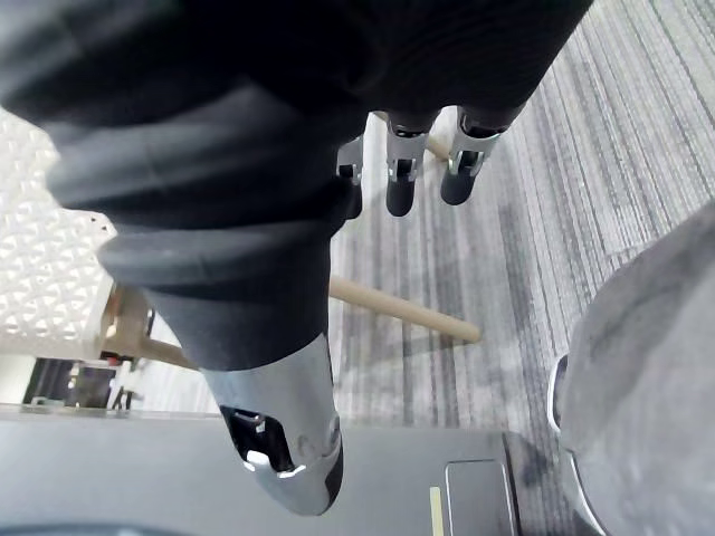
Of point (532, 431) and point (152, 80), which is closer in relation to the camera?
point (152, 80)

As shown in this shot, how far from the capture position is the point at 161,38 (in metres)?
0.041

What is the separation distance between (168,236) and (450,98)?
66 mm

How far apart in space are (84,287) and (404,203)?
0.265m

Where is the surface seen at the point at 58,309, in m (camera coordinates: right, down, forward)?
(-0.223, 0.023, 0.257)

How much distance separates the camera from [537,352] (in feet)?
1.808

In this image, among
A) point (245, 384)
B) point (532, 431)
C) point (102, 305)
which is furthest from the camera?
point (532, 431)

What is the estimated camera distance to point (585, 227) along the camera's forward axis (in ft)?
1.879

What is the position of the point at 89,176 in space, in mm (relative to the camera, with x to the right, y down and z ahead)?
(-39, -16, 51)

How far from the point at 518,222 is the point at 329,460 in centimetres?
68.0

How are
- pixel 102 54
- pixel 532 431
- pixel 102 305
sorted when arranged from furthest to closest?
pixel 532 431, pixel 102 305, pixel 102 54

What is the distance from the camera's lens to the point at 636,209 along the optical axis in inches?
21.03

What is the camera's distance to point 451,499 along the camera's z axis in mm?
402

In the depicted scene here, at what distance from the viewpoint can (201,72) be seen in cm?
4.4

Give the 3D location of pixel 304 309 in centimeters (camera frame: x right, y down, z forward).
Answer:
(-0.9, 0.6, 6.5)

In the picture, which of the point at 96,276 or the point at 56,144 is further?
the point at 96,276

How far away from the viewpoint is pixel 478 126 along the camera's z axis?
0.372 feet

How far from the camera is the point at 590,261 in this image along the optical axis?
0.552 meters

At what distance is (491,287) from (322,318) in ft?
2.108

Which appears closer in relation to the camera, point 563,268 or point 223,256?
point 223,256

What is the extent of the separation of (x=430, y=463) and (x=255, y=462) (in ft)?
1.397

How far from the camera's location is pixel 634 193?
1.781ft
